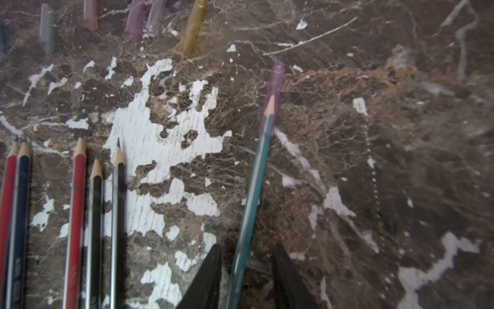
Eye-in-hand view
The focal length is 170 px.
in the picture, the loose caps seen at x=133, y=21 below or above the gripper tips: Above
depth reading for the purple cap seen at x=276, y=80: 11.8 cm
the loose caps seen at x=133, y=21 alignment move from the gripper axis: Left: 10.0 cm / up: 11.8 cm
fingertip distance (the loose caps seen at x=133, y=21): 19.6 cm
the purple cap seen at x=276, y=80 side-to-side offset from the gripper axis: Right: 2.0 cm
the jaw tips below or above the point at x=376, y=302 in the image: Above
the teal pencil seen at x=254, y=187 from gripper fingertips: 3.4 cm
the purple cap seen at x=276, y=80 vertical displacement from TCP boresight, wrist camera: Up: 7.8 cm
